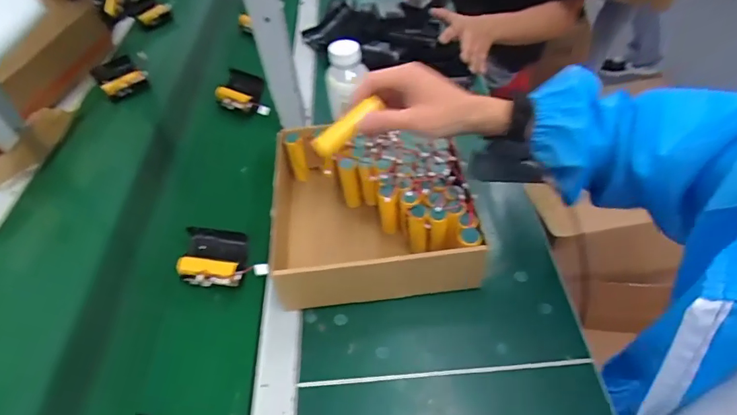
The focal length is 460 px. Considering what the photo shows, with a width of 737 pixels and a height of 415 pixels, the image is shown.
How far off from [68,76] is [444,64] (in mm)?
824

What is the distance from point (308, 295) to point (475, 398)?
0.20 m

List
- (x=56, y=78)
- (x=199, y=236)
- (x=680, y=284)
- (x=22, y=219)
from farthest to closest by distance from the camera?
(x=56, y=78)
(x=22, y=219)
(x=199, y=236)
(x=680, y=284)

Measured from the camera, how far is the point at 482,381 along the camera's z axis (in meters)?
0.45

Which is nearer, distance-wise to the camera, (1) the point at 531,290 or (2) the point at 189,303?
(1) the point at 531,290

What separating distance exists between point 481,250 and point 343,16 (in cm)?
62.0

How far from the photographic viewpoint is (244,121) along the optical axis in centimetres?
76.4

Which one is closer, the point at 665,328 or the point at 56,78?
the point at 665,328

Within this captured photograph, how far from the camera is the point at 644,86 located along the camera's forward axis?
1268 mm

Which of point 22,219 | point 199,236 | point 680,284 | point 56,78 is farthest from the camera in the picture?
point 56,78

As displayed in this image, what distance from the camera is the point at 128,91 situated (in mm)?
872

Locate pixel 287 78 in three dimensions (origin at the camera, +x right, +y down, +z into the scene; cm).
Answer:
(-11.7, -18.6, 65.8)

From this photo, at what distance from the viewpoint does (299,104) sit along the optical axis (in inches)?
26.89

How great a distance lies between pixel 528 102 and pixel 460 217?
0.14m

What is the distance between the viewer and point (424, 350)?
0.47 metres

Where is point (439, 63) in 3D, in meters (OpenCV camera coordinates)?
(0.124, -0.252, 0.797)

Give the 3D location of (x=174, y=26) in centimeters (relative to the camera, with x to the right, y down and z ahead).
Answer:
(-47.2, -43.9, 110.7)

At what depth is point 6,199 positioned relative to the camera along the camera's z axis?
2.311 ft

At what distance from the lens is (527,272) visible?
0.53 metres

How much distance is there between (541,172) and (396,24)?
0.56m

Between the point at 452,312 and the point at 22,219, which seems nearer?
the point at 452,312

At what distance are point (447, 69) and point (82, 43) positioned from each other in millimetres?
784

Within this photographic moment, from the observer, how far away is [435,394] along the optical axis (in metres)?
0.45
